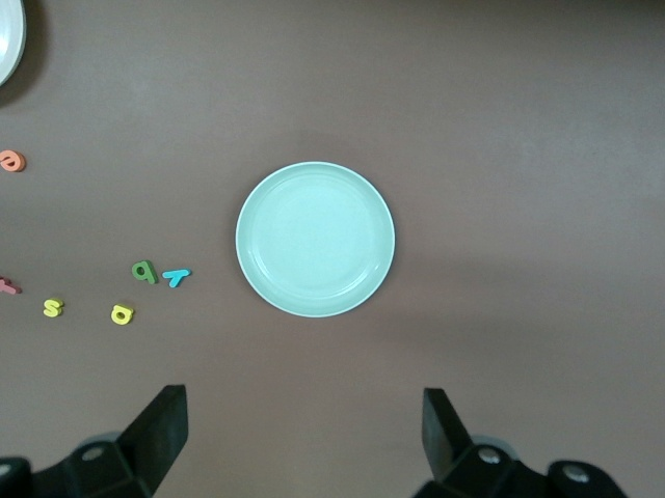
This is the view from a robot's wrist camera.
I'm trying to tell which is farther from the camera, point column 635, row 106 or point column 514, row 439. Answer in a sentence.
Point column 514, row 439 sits farther back.
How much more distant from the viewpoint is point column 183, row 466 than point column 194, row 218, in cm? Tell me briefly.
About 7.9 centimetres.
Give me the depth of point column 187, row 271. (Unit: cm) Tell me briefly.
53.1 centimetres or so.
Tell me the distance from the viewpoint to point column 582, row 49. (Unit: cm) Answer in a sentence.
It's about 48.1 centimetres away.
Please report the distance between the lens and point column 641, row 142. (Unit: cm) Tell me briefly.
About 50.4 centimetres from the camera.
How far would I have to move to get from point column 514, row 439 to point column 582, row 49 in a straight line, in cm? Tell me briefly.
~53.6 centimetres
